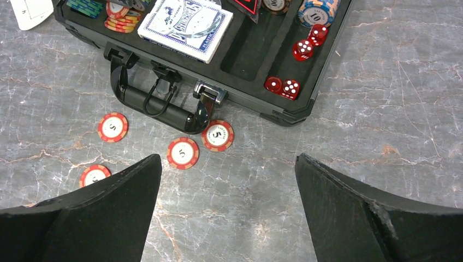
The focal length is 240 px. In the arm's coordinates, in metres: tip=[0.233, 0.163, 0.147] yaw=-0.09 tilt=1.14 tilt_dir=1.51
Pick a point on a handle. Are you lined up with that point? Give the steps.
Handle: at (190, 123)
Where the gripper would land if lowered vertically: (235, 174)
Gap right in the image: about -0.051 m
Gap up in the image: about 0.058 m
Image right, in the arm's axes = (cos(yaw), sin(yaw)) = (cos(-0.09), sin(-0.09)) = (0.996, -0.090)
Image up, in the arm's axes = (-sin(yaw), cos(yaw)) = (0.090, 0.996)
Move = gap right * image right + gap up * image up = -0.051 * (0.996, -0.090) + 0.058 * (0.090, 0.996) = (-0.046, 0.062) m
Target = tip + move = (0.233, 0.163) + (-0.046, 0.062) = (0.187, 0.225) m
Distance to move = sqrt((-0.046)^2 + 0.062^2) = 0.077 m
Lined up (within 0.02 m)? 0.077 >= 0.02, so no
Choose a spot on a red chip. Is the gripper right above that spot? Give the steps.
Red chip: at (97, 172)
Where the gripper would land if lowered vertically: (235, 174)
Gap right in the image: about -0.170 m
Gap up in the image: about 0.003 m
Image right, in the arm's axes = (cos(yaw), sin(yaw)) = (cos(-0.09), sin(-0.09)) = (0.996, -0.090)
Image up, in the arm's axes = (-sin(yaw), cos(yaw)) = (0.090, 0.996)
Move = gap right * image right + gap up * image up = -0.170 * (0.996, -0.090) + 0.003 * (0.090, 0.996) = (-0.169, 0.018) m
Target = tip + move = (0.233, 0.163) + (-0.169, 0.018) = (0.064, 0.181) m
Distance to move = sqrt((-0.169)^2 + 0.018^2) = 0.170 m
Lined up (within 0.02 m)? 0.170 >= 0.02, so no
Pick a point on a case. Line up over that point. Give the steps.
Case: at (253, 57)
Where the gripper would land if lowered vertically: (235, 174)
Gap right in the image: about 0.023 m
Gap up in the image: about 0.136 m
Image right, in the arm's axes = (cos(yaw), sin(yaw)) = (cos(-0.09), sin(-0.09)) = (0.996, -0.090)
Image up, in the arm's axes = (-sin(yaw), cos(yaw)) = (0.090, 0.996)
Move = gap right * image right + gap up * image up = 0.023 * (0.996, -0.090) + 0.136 * (0.090, 0.996) = (0.035, 0.133) m
Target = tip + move = (0.233, 0.163) + (0.035, 0.133) = (0.268, 0.296) m
Distance to move = sqrt(0.035^2 + 0.133^2) = 0.138 m
Lined up already (within 0.02 m)? 0.138 >= 0.02, so no
